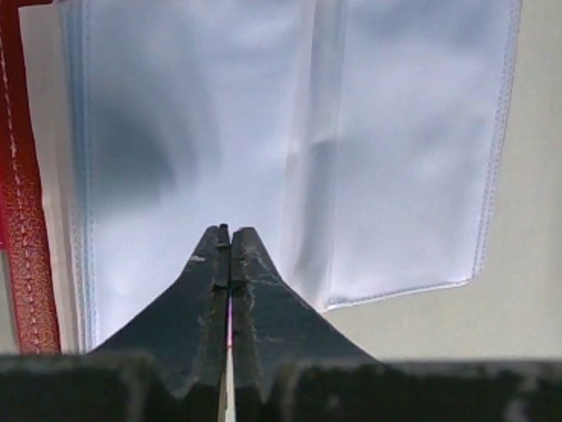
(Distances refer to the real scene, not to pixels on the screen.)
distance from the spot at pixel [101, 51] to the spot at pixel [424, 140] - 99 millimetres
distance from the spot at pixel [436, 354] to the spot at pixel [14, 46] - 193 millimetres
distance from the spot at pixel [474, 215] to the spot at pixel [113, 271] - 115 millimetres
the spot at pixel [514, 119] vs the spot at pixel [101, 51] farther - The spot at pixel [514, 119]
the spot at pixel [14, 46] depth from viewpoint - 126 millimetres
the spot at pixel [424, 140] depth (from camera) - 191 millimetres
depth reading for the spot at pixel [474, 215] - 210 millimetres
